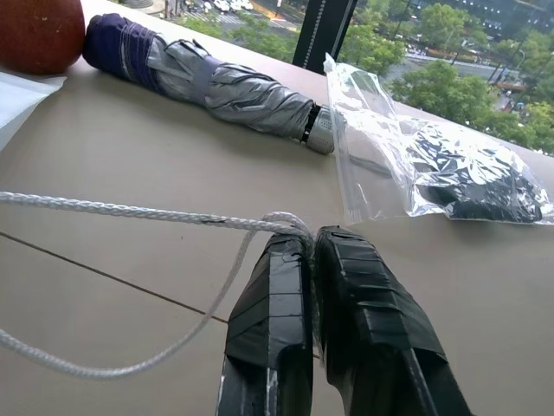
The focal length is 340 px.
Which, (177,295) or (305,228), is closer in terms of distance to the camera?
(305,228)

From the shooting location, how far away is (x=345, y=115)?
0.270 m

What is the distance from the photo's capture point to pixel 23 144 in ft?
0.726

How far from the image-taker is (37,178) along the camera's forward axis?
198 millimetres

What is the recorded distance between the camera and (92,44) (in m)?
0.282

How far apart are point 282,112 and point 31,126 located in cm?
18.2

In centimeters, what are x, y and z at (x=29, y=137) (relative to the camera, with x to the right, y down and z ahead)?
(-16.5, -4.7, 22.8)

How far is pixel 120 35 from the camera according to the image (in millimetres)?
277

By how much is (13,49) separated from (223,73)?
6.20 inches

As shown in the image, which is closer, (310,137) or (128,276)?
(128,276)

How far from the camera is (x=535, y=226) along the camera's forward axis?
0.276m

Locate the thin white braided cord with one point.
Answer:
(112, 211)

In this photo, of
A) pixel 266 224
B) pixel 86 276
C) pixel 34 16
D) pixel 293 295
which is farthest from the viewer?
pixel 34 16

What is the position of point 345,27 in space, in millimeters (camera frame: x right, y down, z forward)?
(137, -337, 633)

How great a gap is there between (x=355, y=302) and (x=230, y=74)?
9.64 inches

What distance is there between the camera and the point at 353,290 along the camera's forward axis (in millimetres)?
64

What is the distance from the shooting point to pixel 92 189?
0.655 ft

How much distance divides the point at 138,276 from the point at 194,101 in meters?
0.179
